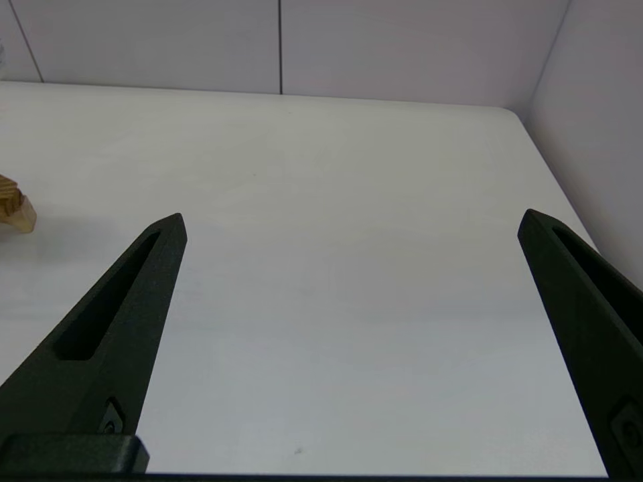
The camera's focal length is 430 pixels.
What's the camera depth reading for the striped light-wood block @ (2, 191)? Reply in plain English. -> Estimated at 0.384 m.
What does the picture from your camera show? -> It shows my open dark gripper fingers over a mostly bare white table, with a small striped wooden piece at the left edge and pale panels around it.
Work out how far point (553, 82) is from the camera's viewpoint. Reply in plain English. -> About 0.574 m from the camera.
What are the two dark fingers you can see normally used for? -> Gripping and picking up objects
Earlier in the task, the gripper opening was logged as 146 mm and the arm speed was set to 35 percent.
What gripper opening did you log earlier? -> 146 mm
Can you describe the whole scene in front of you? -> I'm looking at a mostly empty white tabletop between the two dark, open fingers of my gripper. A small light-wood piece with darker stripes sits at the left edge of the view. Pale grey panels stand behind the table and along its right side.
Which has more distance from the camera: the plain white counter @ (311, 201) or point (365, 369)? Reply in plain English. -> I'd go with the plain white counter @ (311, 201).
